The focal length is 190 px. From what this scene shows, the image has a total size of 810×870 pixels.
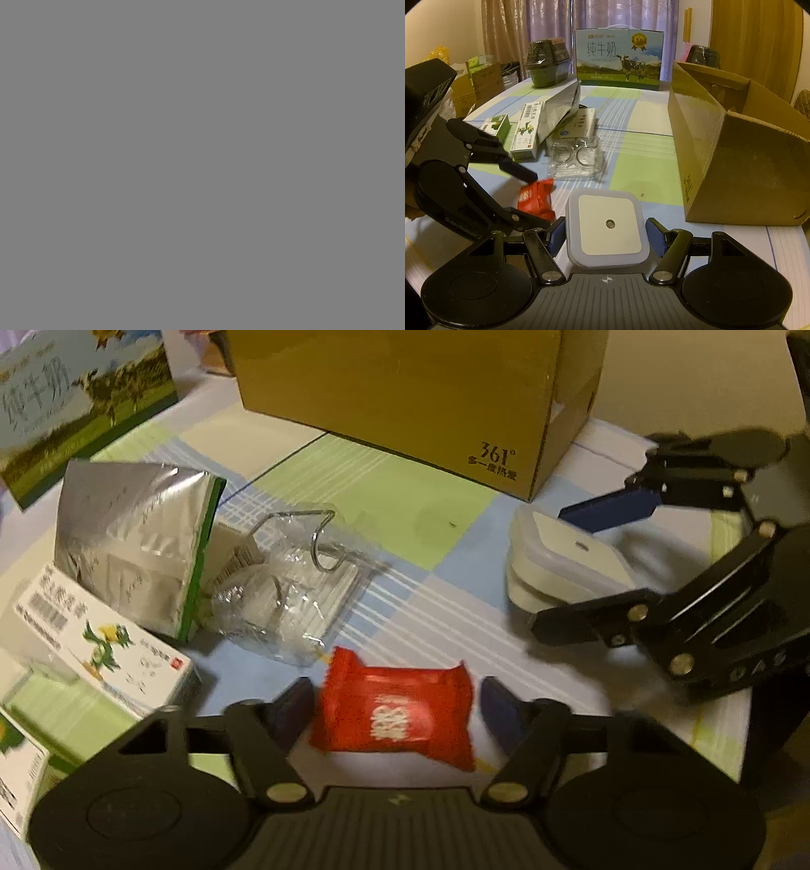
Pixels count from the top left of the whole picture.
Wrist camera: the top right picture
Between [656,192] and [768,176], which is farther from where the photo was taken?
[656,192]

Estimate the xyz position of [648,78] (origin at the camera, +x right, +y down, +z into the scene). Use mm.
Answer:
(129, -301, 527)

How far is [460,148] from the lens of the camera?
5.58 inches

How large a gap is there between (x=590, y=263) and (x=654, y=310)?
69 millimetres

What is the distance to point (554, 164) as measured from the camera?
26.5cm

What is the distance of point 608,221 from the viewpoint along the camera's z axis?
0.12 m

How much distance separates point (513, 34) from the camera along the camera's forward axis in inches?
48.27

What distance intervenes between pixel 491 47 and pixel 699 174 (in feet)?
7.03

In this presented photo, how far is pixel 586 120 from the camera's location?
333mm

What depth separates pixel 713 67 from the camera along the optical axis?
0.41m

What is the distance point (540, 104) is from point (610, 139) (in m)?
0.15

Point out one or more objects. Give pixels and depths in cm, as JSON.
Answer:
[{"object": "white square night light", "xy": [608, 225], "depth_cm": 12.2}, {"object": "milk carton case", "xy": [620, 61], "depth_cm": 50.6}]

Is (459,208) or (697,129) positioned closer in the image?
(459,208)

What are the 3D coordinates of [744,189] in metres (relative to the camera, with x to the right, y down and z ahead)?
(0.135, 0.013, 0.150)

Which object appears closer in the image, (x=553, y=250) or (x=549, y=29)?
(x=553, y=250)

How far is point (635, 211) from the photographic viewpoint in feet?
0.43

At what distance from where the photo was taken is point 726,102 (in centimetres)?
37.8

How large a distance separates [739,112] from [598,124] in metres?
0.37
